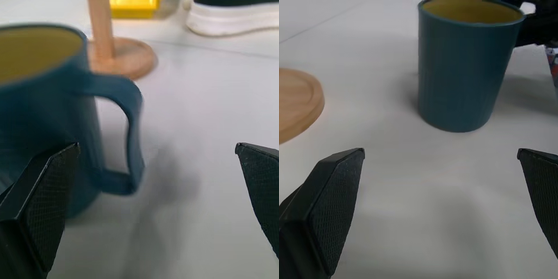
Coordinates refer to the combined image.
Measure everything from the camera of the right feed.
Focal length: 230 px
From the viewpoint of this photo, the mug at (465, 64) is 16.4 cm away.
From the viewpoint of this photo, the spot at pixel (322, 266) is 6.5 cm away.
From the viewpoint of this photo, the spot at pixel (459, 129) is 20.6 cm away.
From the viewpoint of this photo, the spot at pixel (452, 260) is 12.3 cm away.
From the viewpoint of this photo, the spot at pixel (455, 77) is 17.2 cm away.
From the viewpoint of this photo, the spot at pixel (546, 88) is 27.7 cm away.
